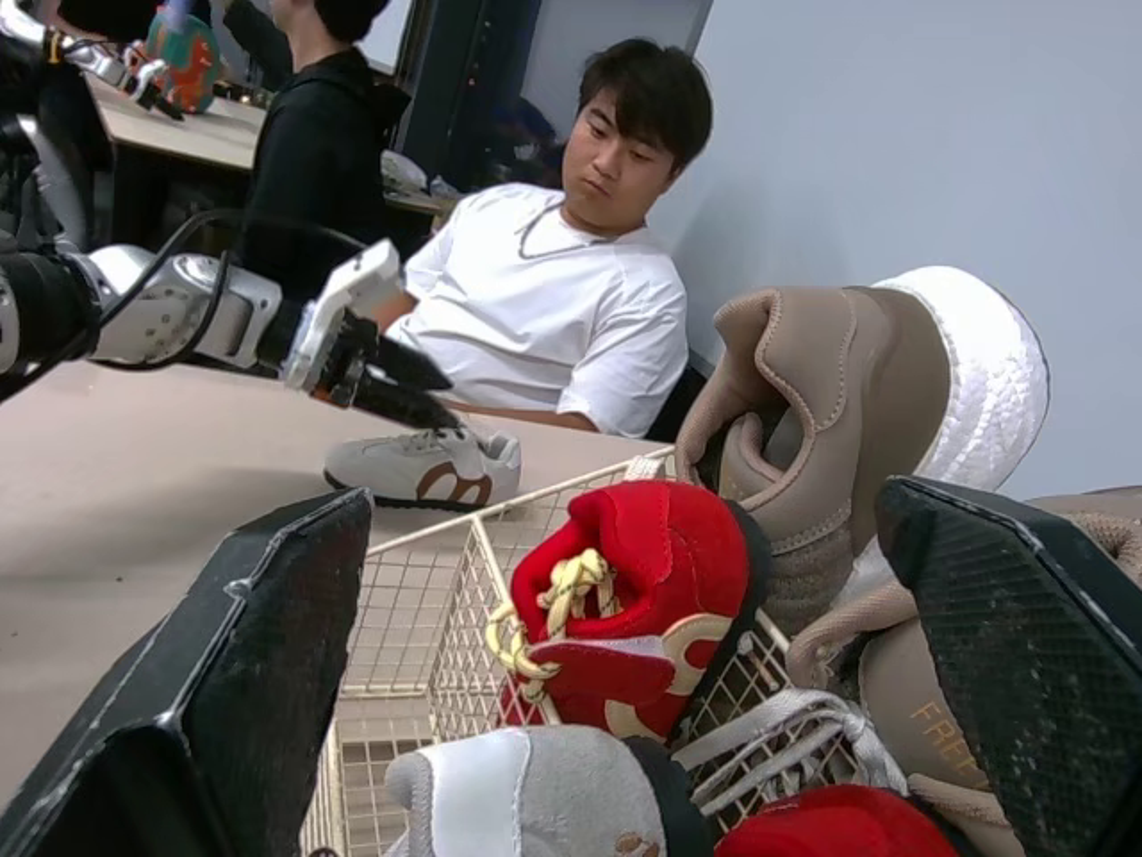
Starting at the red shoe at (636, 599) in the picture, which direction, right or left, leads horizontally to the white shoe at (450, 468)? left
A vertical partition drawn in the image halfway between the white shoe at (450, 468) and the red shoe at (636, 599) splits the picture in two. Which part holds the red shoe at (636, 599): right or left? right
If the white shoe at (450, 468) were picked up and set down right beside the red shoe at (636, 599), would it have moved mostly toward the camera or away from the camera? toward the camera
